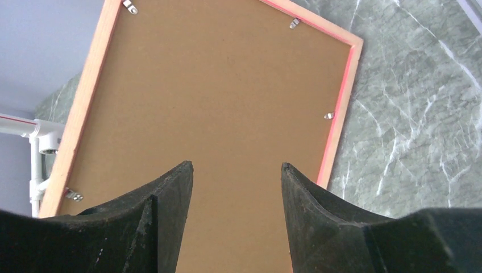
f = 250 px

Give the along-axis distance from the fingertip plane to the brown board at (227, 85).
167 millimeters.
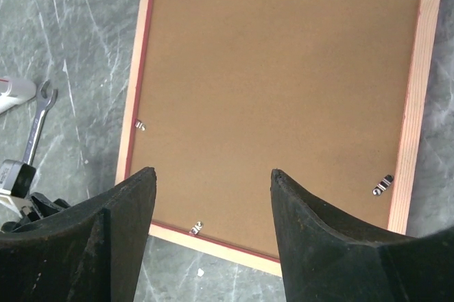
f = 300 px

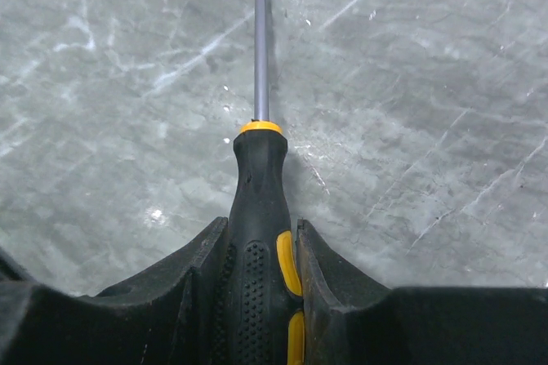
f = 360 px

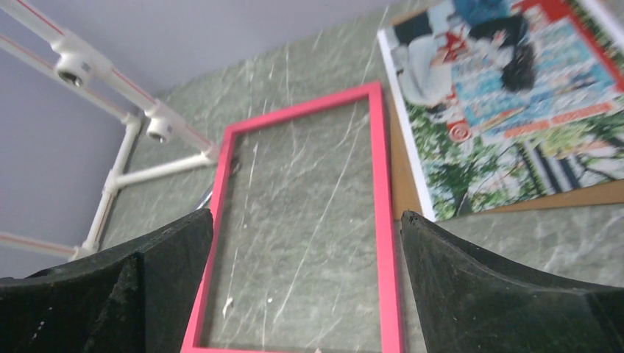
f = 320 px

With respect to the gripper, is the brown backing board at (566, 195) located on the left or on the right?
Right.
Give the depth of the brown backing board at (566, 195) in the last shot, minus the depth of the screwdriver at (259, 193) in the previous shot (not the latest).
234 millimeters.
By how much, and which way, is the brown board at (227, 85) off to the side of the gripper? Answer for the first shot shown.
18 millimeters to the left.
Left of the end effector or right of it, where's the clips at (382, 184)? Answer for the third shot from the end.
Right.
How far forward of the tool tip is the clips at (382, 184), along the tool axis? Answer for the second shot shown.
71 millimeters.
